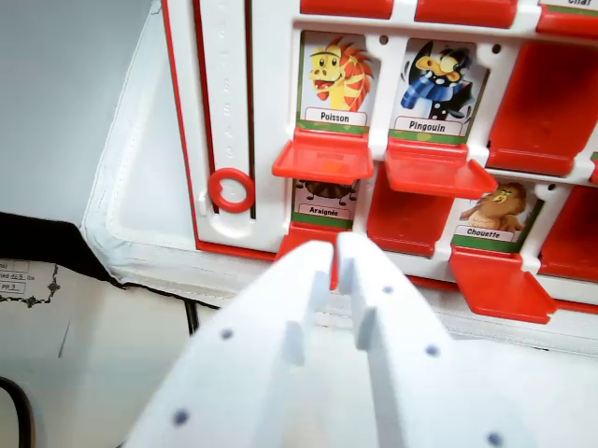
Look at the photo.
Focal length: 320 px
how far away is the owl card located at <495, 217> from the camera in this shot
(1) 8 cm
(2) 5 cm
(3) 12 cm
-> (3) 12 cm
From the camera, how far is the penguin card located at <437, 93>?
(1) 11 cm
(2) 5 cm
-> (1) 11 cm
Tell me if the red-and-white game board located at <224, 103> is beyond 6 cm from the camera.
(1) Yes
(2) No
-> (1) Yes
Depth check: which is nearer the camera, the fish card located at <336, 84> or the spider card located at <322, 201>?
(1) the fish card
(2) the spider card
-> (1) the fish card
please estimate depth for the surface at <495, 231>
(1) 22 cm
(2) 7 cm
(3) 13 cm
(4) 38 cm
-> (3) 13 cm
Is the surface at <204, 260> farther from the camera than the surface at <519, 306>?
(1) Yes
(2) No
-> (1) Yes
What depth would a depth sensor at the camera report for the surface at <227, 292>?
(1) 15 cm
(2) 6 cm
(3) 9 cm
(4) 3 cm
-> (1) 15 cm
